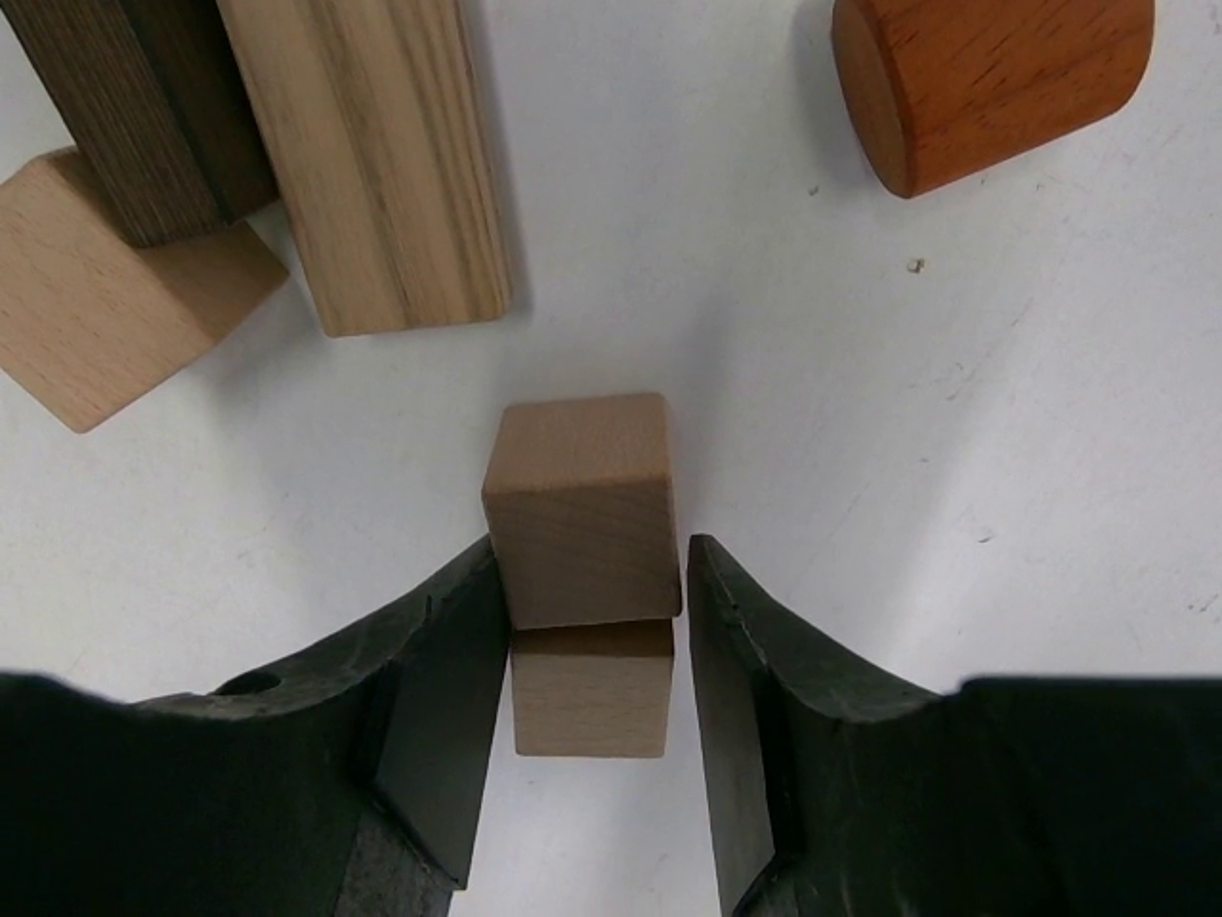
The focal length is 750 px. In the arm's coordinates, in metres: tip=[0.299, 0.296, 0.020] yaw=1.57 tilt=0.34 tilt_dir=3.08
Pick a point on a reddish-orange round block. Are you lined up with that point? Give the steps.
Reddish-orange round block: pixel (993, 86)
Where the gripper would land: (599, 547)
Gap right in the image ≈ 0.050 m
Gap up in the image ≈ 0.084 m
Image right, in the arm's axes = (cos(yaw), sin(yaw)) = (cos(1.57), sin(1.57)) = (0.001, 1.000)
Image up, in the arm's axes = (-sin(yaw), cos(yaw)) = (-1.000, 0.001)
Move = gap right · image right + gap up · image up = 0.050 · (0.001, 1.000) + 0.084 · (-1.000, 0.001) = (-0.084, 0.050) m
New position = tip + move = (0.299, 0.296) + (-0.084, 0.050) = (0.215, 0.346) m
Length of the move = √((-0.084)² + 0.050²) = 0.098 m
Lined up (within 0.02 m)? 0.098 ≥ 0.02, so no
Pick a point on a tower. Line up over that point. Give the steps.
Tower: pixel (583, 575)
Where the gripper would land: (599, 547)
Gap right in the image ≈ -0.002 m
Gap up in the image ≈ 0.011 m (measured parallel to the ground, though from here the point appears below the landing spot)
Image right, in the arm's axes = (cos(yaw), sin(yaw)) = (cos(1.57), sin(1.57)) = (0.001, 1.000)
Image up, in the arm's axes = (-sin(yaw), cos(yaw)) = (-1.000, 0.001)
Move = gap right · image right + gap up · image up = -0.002 · (0.001, 1.000) + 0.011 · (-1.000, 0.001) = (-0.011, -0.002) m
New position = tip + move = (0.299, 0.296) + (-0.011, -0.002) = (0.288, 0.294) m
Length of the move = √((-0.011)² + (-0.002)²) = 0.011 m
Lined up before the move (within 0.02 m)? 0.011 < 0.02, so yes
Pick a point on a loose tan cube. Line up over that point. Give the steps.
Loose tan cube: pixel (115, 287)
Where the gripper would land: (599, 547)
Gap right in the image ≈ -0.064 m
Gap up in the image ≈ 0.060 m
Image right, in the arm's axes = (cos(yaw), sin(yaw)) = (cos(1.57), sin(1.57)) = (0.001, 1.000)
Image up, in the arm's axes = (-sin(yaw), cos(yaw)) = (-1.000, 0.001)
Move = gap right · image right + gap up · image up = -0.064 · (0.001, 1.000) + 0.060 · (-1.000, 0.001) = (-0.060, -0.064) m
New position = tip + move = (0.299, 0.296) + (-0.060, -0.064) = (0.239, 0.232) m
Length of the move = √((-0.060)² + (-0.064)²) = 0.088 m
Lined up before the move (within 0.02 m)? 0.088 ≥ 0.02, so no
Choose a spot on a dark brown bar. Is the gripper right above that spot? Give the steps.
Dark brown bar: pixel (115, 98)
Where the gripper would land: (599, 547)
Gap right in the image ≈ -0.057 m
Gap up in the image ≈ 0.083 m
Image right, in the arm's axes = (cos(yaw), sin(yaw)) = (cos(1.57), sin(1.57)) = (0.001, 1.000)
Image up, in the arm's axes = (-sin(yaw), cos(yaw)) = (-1.000, 0.001)
Move = gap right · image right + gap up · image up = -0.057 · (0.001, 1.000) + 0.083 · (-1.000, 0.001) = (-0.083, -0.057) m
New position = tip + move = (0.299, 0.296) + (-0.083, -0.057) = (0.216, 0.239) m
Length of the move = √((-0.083)² + (-0.057)²) = 0.101 m
Lined up (within 0.02 m)? 0.101 ≥ 0.02, so no
